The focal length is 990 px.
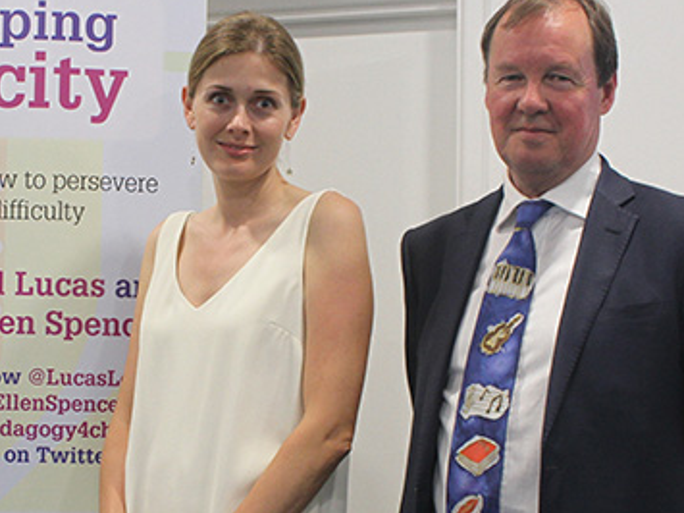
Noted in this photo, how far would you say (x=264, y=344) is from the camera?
161 centimetres

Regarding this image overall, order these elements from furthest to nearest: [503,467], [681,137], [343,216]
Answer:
[681,137], [343,216], [503,467]

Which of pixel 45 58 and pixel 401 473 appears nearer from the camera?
pixel 45 58

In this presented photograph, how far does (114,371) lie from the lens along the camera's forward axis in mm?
1914

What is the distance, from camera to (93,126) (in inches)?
75.4

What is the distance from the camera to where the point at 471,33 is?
232 cm

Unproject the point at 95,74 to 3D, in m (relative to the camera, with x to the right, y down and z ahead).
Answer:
(-0.48, -0.36, 1.91)

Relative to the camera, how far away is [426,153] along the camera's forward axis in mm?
2544

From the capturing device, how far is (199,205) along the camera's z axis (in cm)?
195

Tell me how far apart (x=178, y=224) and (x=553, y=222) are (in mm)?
711

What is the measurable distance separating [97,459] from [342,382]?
60 cm

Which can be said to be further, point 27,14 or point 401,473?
point 401,473

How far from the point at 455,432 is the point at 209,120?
2.14 ft

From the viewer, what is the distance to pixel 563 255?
1.42 metres

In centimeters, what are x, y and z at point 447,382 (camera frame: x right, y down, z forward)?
(16, 19, 150)

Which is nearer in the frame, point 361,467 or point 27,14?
point 27,14

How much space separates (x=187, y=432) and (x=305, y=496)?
23 cm

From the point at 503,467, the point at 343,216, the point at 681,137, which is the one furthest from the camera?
the point at 681,137

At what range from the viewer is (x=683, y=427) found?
53.8 inches

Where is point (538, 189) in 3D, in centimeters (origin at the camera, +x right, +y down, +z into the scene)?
(29, -10, 148)

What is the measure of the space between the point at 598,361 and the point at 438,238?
0.40 metres

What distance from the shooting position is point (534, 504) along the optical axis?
1342mm

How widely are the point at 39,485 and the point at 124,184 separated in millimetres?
610
